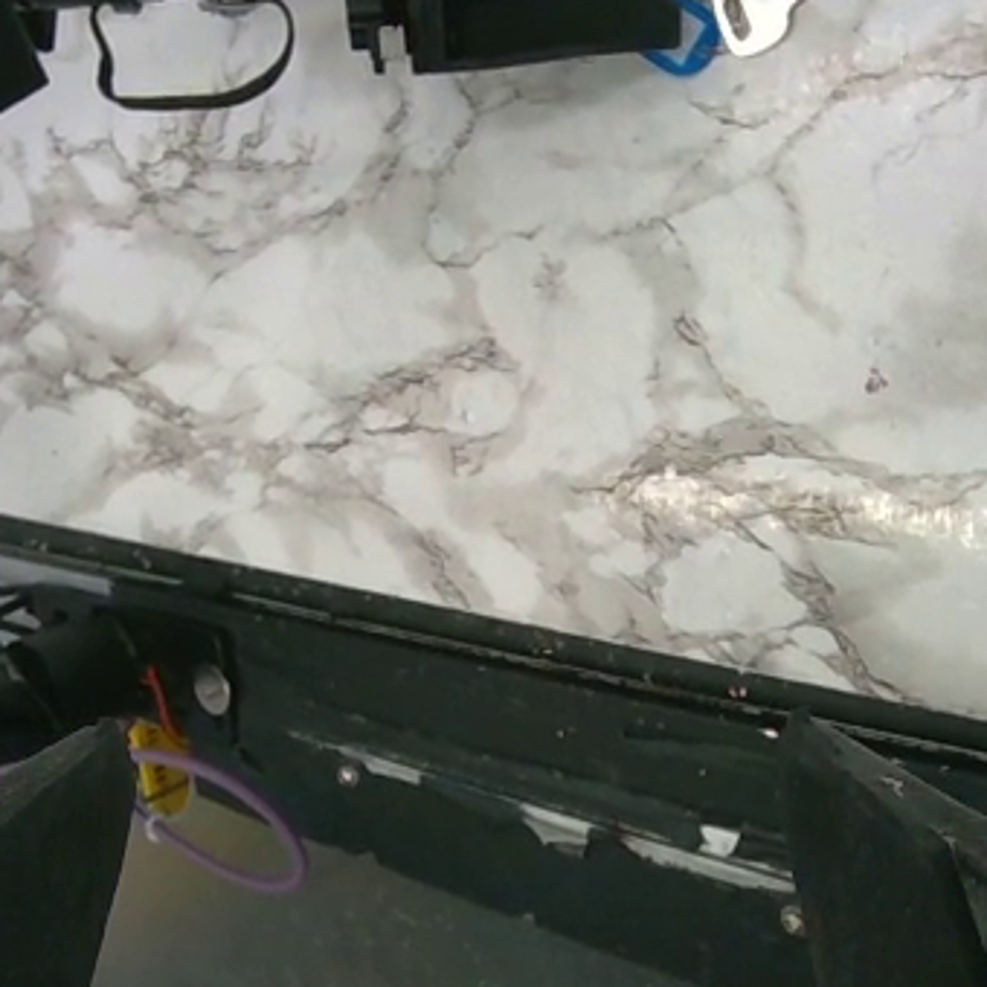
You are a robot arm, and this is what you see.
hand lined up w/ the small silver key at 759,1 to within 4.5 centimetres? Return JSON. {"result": false}
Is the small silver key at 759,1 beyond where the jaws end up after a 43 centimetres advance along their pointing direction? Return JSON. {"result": false}
